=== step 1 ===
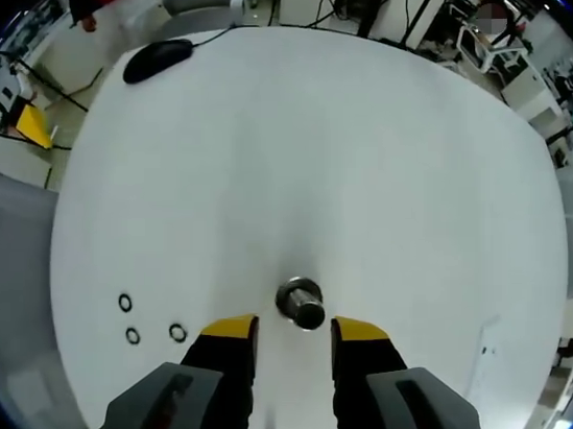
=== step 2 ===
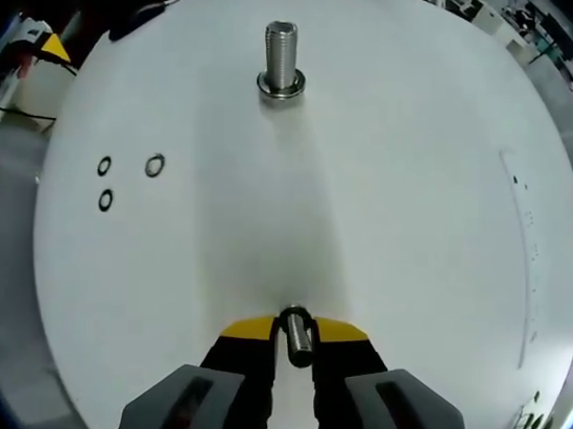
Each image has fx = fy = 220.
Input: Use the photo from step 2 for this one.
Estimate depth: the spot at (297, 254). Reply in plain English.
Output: About 13.5 cm.
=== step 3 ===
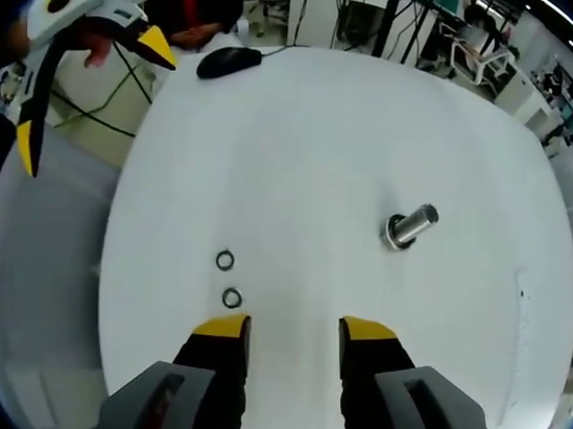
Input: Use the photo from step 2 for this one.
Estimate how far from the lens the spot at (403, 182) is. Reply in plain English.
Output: It's 14.7 cm away.
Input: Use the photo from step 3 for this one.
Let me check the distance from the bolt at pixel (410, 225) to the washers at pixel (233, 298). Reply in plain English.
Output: Close to 16.6 cm.
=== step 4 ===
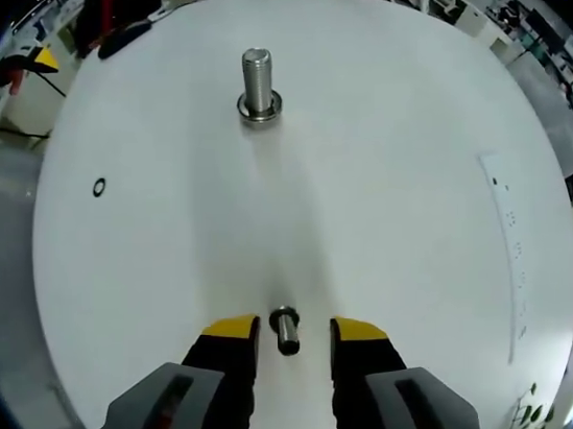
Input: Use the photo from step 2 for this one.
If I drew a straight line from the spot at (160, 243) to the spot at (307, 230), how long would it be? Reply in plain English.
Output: About 10.1 cm, straight-line.
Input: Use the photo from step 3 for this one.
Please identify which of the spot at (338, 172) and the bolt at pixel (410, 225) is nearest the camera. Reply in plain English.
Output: The bolt at pixel (410, 225), it seems.
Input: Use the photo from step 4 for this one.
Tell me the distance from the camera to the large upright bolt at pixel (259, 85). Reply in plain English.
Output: The large upright bolt at pixel (259, 85) sits about 13.1 cm away.
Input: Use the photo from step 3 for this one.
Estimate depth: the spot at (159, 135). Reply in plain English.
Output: About 25.1 cm.
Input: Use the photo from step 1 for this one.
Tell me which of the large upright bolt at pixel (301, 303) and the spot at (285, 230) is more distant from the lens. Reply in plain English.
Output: That's the spot at (285, 230).
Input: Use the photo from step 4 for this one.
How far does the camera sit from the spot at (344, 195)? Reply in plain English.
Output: It's 16.3 cm away.
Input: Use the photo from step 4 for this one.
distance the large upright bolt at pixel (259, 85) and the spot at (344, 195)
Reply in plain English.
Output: roughly 10.2 cm
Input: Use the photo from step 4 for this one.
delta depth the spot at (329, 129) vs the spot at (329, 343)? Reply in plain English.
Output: I'd say 4.3 cm.
